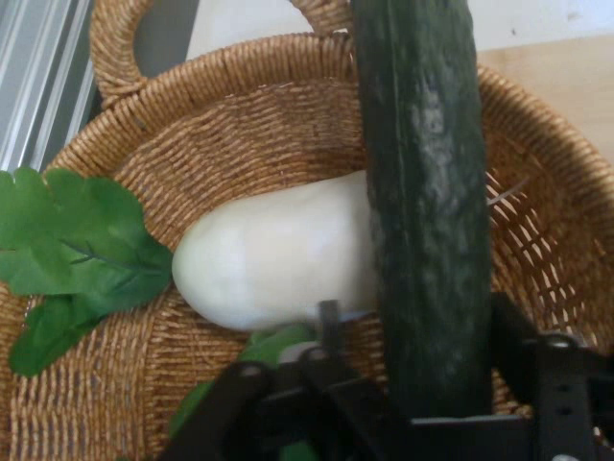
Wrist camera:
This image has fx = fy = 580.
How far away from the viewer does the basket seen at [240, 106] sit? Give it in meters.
0.254 m.
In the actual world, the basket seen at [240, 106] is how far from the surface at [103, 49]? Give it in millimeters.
60 mm.
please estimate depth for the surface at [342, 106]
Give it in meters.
0.249 m.
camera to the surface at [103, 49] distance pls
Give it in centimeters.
22.0 cm.
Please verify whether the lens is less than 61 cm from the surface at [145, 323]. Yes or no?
Yes.
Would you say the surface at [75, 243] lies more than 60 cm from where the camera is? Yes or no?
No.
